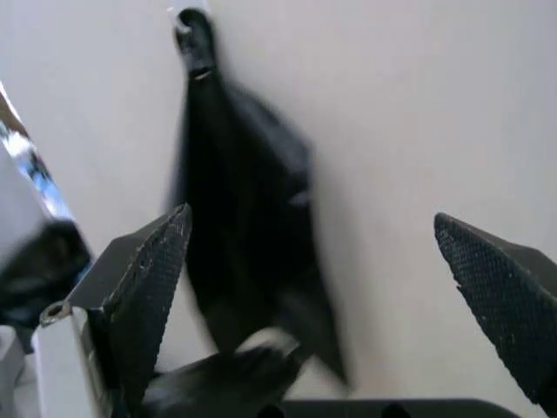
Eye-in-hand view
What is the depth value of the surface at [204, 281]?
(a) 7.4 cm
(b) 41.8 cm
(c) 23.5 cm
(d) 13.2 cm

b

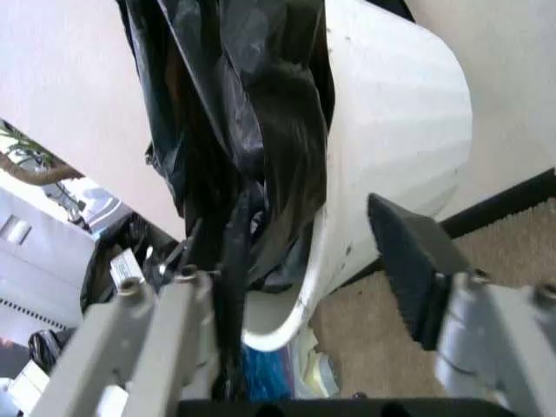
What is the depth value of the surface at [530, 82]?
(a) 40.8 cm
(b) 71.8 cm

a

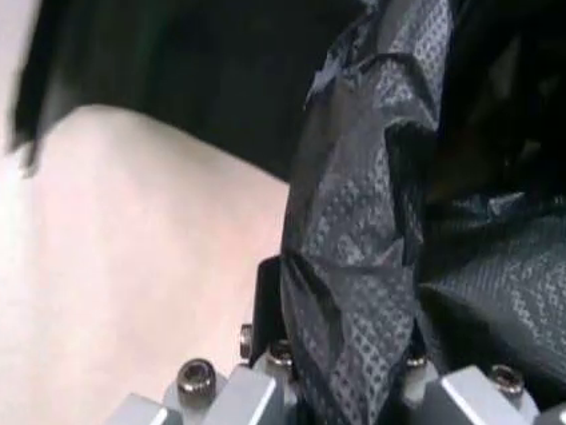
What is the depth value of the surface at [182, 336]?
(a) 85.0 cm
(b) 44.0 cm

b

